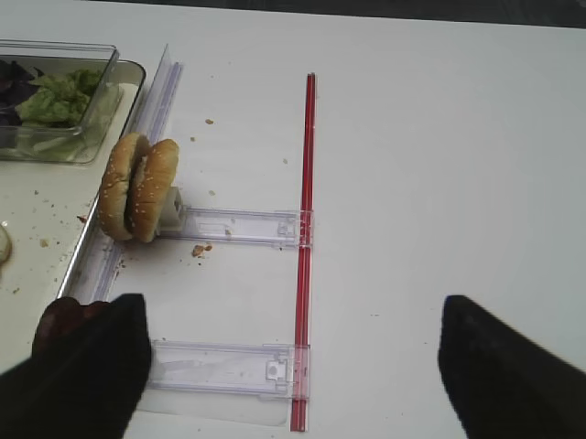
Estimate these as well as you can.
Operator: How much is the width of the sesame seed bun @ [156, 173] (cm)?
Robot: About 2.8 cm
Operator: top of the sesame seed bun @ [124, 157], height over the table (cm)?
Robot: About 9.0 cm
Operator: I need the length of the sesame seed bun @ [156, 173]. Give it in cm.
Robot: About 8.1 cm
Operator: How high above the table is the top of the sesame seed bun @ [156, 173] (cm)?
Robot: About 8.4 cm
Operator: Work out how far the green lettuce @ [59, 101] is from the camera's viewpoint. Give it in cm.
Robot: About 46.5 cm
